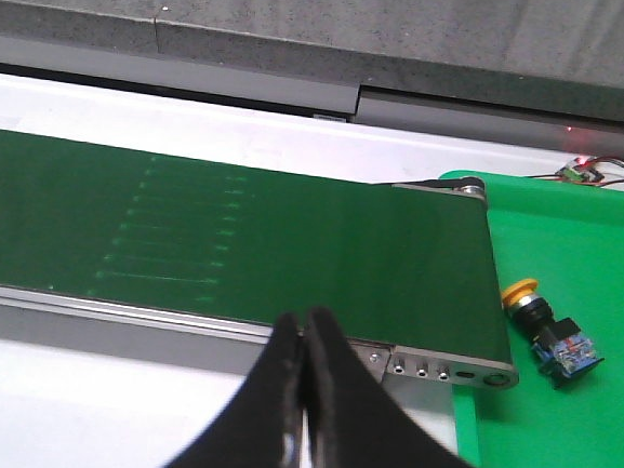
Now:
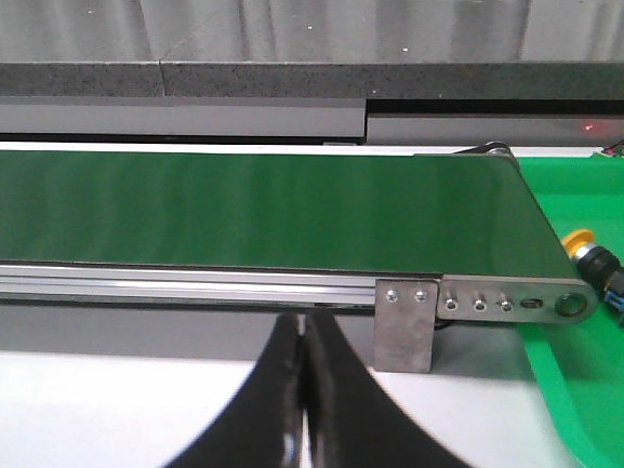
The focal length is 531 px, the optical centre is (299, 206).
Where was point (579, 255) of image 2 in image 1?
[520, 303]
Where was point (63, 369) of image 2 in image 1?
[60, 367]
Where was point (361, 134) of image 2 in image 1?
[352, 111]
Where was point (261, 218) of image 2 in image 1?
[243, 255]
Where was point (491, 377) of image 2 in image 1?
[423, 410]
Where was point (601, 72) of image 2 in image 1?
[592, 93]
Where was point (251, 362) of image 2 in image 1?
[224, 375]
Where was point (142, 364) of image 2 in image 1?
[129, 369]
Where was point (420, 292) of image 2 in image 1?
[374, 354]
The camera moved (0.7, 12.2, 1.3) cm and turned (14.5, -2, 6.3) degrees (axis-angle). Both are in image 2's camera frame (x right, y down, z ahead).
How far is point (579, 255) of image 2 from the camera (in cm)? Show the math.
Match in image 1: (520, 303)
Lens distortion: small
Without the rotation = (520, 303) rotated by (-14.5, 2, -6.3) degrees = (579, 425)
Shift in y = 425 - 255 = 170 px
Pixels from centre = 425 - 206 = 219 px
Depth = (focal length * move down - pixels from centre * move ahead) / shift = (531 * 12.2 - 219 * 1.3) / 170 = (6478.2 - 284.7) / 170 = 6193.5 / 170 = 36.4 cm
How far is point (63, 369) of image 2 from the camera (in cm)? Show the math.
Match in image 1: (60, 367)
Lens distortion: small
Without the rotation = (60, 367) rotated by (-14.5, 2, -6.3) degrees = (82, 554)
Shift in y = 554 - 369 = 185 px
Pixels from centre = 554 - 206 = 348 px
Depth = (focal length * move down - pixels from centre * move ahead) / shift = (531 * 12.2 - 348 * 1.3) / 185 = (6478.2 - 452.4) / 185 = 6025.8 / 185 = 32.6 cm
